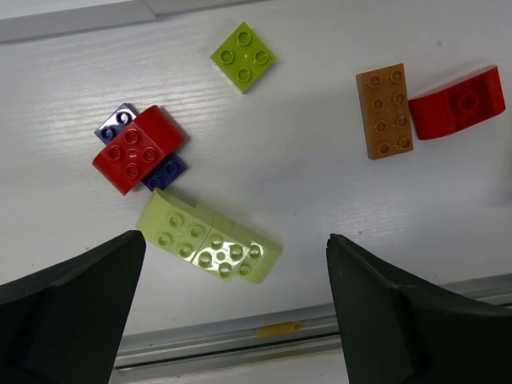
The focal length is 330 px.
If a laser pointer's dot moved from the long yellow-green lego located at [193, 233] to the red lego located at [454, 106] on a screen displaying this picture, would it travel left or right?
right
If the red lego located at [454, 106] tows the long yellow-green lego located at [193, 233] behind it, which way is the pair heading in the image, right or left?
right
If paint floods the photo upward from the bottom, does the orange studded plastic brick located at [383, 85] stay clear of it longer than the long yellow-green lego located at [193, 233]?
yes
Discarding the one that sits higher in the picture, which of the long yellow-green lego located at [193, 233] or the red lego located at [454, 106] is kept?
the long yellow-green lego
Were the wrist camera rolled upside down about its lens axis, would the yellow-green studded plastic brick located at [243, 57] show up to the right or left of the orange studded plastic brick located at [383, 85]?
right
